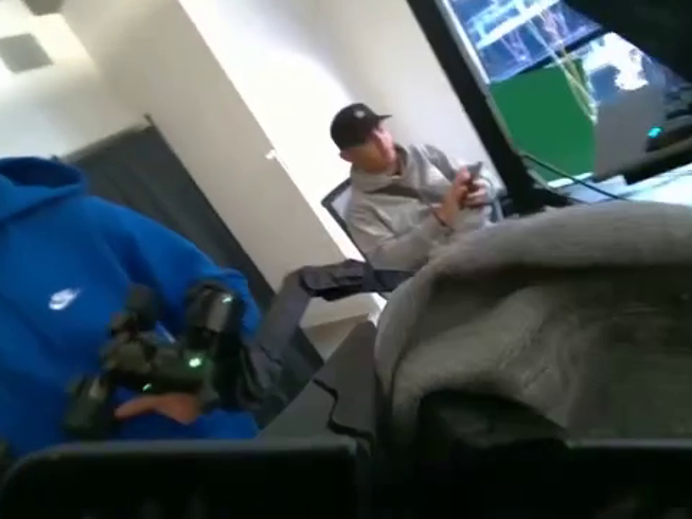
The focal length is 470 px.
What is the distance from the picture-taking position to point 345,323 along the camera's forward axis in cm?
386.3

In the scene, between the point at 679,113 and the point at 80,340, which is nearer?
the point at 80,340

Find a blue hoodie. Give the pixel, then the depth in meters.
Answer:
(32,332), 0.598 meters

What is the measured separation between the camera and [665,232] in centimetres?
10.3

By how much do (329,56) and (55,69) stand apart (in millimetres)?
1977

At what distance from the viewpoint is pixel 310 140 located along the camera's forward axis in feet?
10.582

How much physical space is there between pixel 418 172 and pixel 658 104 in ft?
2.556

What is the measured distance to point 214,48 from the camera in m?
2.923

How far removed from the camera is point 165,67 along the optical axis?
318.8 centimetres

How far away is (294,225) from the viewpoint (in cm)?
328.4

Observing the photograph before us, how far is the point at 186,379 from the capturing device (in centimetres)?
50.8

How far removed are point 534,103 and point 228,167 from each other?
2.202m

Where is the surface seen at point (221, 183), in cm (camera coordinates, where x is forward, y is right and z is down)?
(340.0, -91.4, -55.4)

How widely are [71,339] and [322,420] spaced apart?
66.9cm

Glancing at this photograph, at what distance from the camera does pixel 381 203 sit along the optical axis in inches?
69.22

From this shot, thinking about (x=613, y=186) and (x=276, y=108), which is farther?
(x=276, y=108)

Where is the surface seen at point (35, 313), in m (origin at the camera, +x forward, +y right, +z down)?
(0.607, -0.412, 0.072)

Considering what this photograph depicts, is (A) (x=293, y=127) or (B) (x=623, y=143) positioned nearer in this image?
(B) (x=623, y=143)
